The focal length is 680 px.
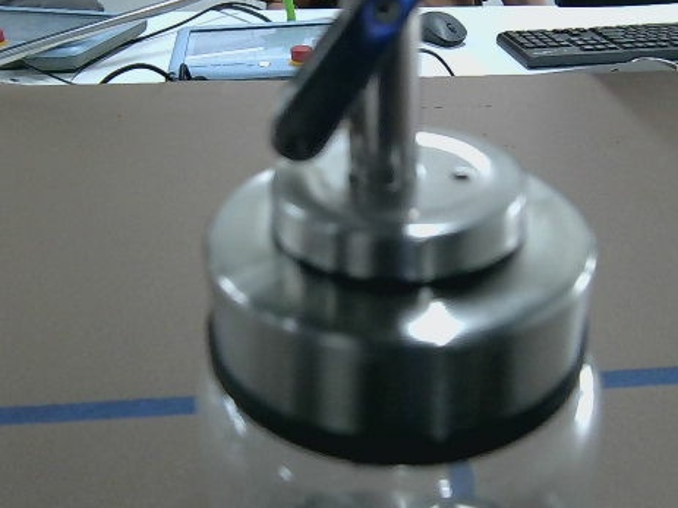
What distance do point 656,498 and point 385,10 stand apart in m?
0.236

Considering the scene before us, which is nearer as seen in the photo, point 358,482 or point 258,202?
point 258,202

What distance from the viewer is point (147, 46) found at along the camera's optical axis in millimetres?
1026

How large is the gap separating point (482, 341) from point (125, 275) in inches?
12.73

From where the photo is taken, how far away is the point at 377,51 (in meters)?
0.073

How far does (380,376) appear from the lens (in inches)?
2.88

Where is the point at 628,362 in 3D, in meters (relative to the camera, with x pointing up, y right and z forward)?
(-0.049, 0.132, 0.304)

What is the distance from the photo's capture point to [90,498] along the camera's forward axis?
0.833 ft

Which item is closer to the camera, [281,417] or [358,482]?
[281,417]

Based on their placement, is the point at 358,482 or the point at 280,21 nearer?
the point at 358,482

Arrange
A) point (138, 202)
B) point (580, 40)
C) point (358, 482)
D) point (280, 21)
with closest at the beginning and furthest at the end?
1. point (358, 482)
2. point (138, 202)
3. point (580, 40)
4. point (280, 21)

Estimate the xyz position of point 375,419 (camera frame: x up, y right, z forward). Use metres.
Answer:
(-0.018, 0.004, 0.076)

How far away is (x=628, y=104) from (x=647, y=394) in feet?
1.172

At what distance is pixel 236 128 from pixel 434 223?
18.78 inches

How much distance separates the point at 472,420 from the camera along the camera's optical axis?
7.7 centimetres

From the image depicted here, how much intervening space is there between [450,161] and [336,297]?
0.026 meters

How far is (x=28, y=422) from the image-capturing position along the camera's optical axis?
0.285 m

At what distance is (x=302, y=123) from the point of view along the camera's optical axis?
0.252ft

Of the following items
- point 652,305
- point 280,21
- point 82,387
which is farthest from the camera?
point 280,21

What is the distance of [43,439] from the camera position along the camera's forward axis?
27.7cm

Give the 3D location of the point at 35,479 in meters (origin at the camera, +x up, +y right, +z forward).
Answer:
(-0.083, -0.112, 0.262)

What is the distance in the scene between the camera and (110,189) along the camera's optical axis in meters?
0.450

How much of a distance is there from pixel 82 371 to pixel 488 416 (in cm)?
26.8
